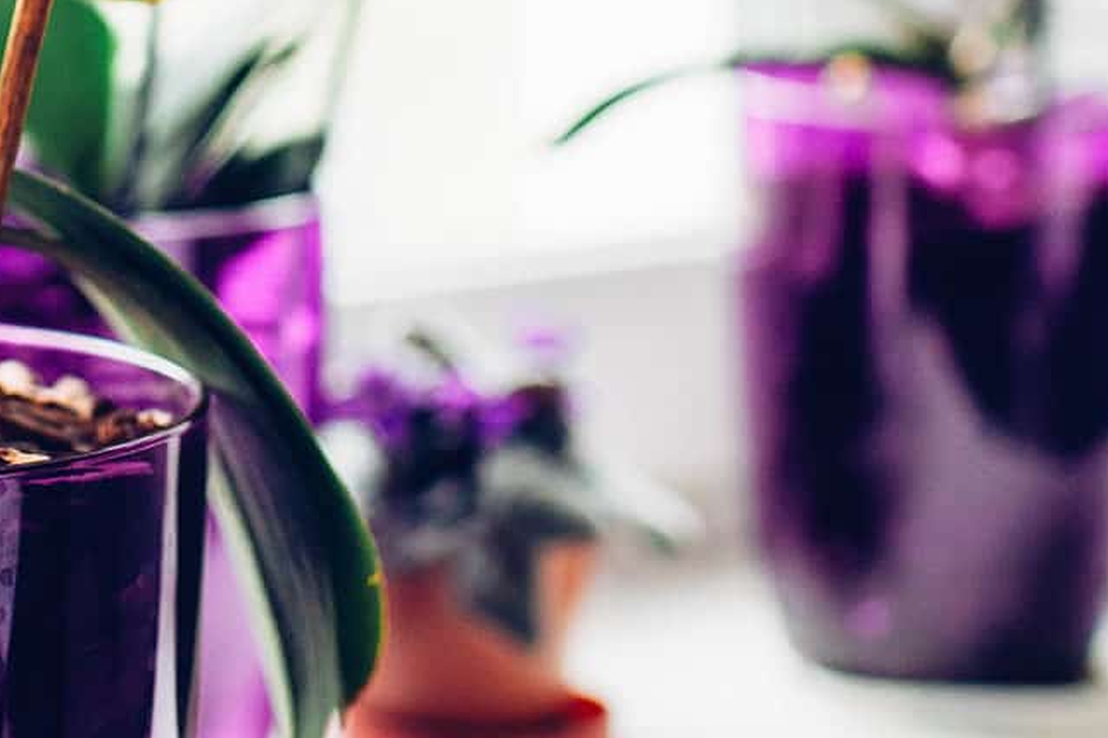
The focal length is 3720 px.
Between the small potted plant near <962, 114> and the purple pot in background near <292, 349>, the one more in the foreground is the purple pot in background.
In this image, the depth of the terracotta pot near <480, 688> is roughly 103.7 cm.
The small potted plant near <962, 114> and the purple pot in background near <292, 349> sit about 28.7 cm from each other.
